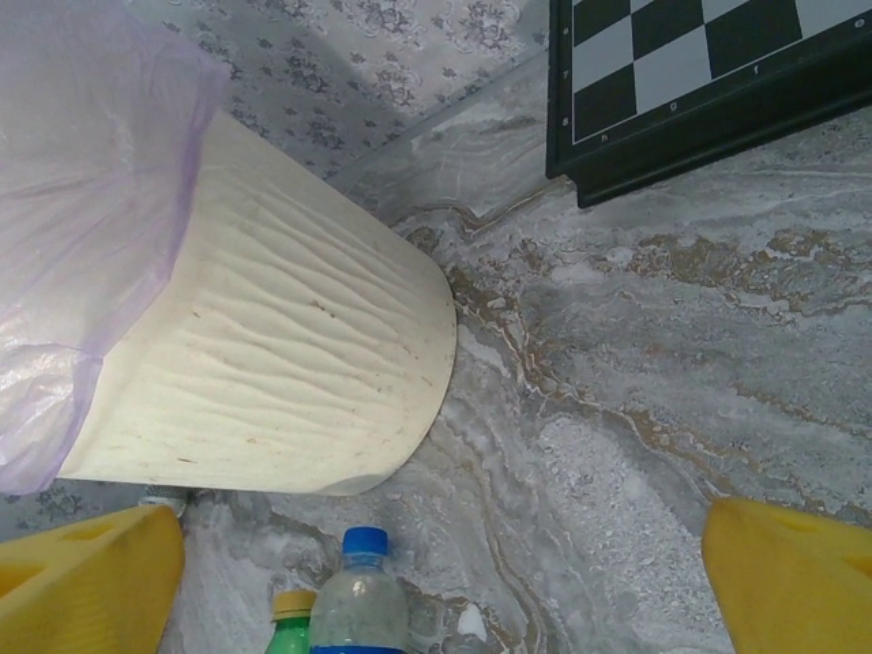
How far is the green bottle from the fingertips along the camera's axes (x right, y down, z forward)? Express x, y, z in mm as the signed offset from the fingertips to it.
[-101, 156, 268]
